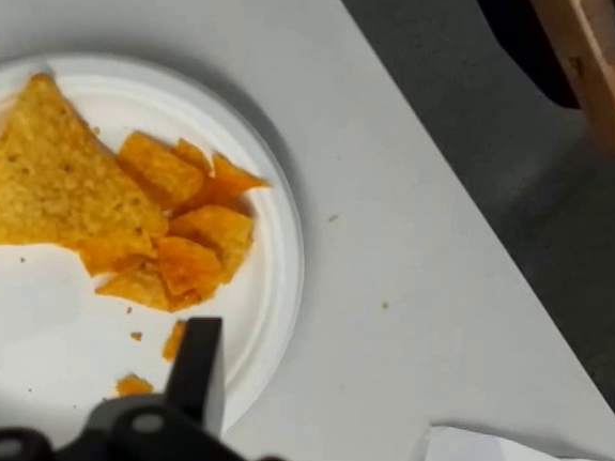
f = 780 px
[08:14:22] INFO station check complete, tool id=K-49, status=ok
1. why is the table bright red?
it's not red, it's light grey
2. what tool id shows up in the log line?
the tool id in the log is K-49.
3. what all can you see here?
chips, a plate, a table, a black gripper, some crumbs, a wooden edge and something white in the corner
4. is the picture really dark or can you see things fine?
bright enough, a little soft
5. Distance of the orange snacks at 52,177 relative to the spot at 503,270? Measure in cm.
19.2
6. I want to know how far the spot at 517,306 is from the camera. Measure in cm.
34.8
